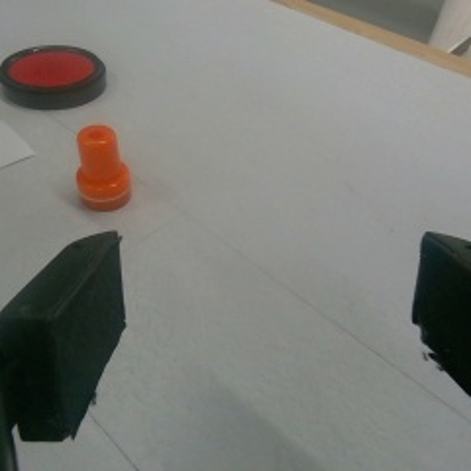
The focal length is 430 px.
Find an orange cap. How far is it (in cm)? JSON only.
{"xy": [103, 175], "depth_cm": 20.1}
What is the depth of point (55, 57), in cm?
29.9
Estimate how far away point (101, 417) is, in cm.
14.6
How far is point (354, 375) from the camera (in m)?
0.164
